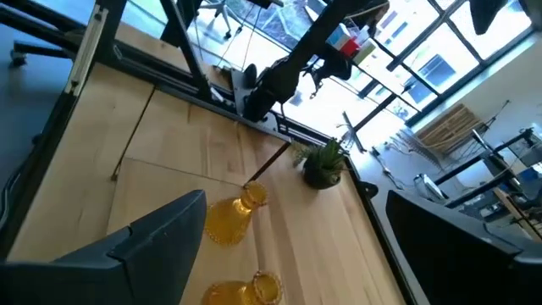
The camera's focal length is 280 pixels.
Operator: How much is the distance from the spot at column 416, row 106 to the small green plant at column 322, row 165 (feet)? No need to be exact.
Robot: roughly 9ft
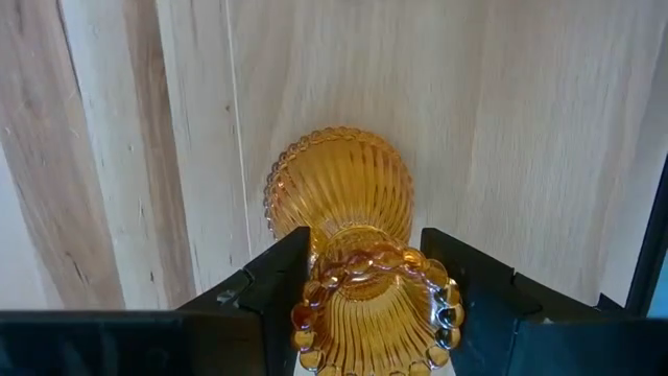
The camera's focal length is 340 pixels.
Operator: How much is the distance from the spot at column 635, row 259 to the spot at column 281, row 147 (feet)? No need to be exact.
Robot: roughly 1ft
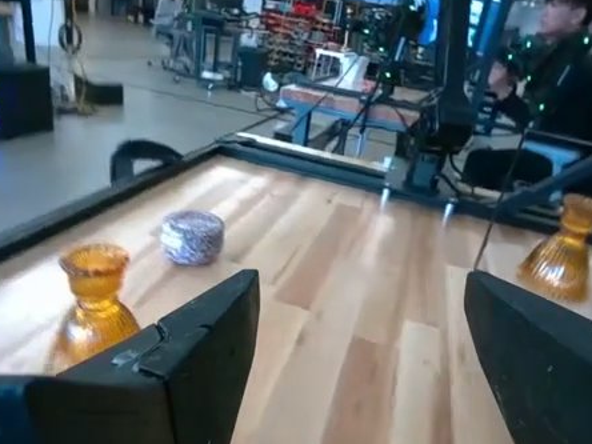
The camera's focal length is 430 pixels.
Operator: How much is the distance from the spot at column 336, row 84 to the spot at column 510, row 356 (feet)? No need to be exact.
Robot: roughly 7ft
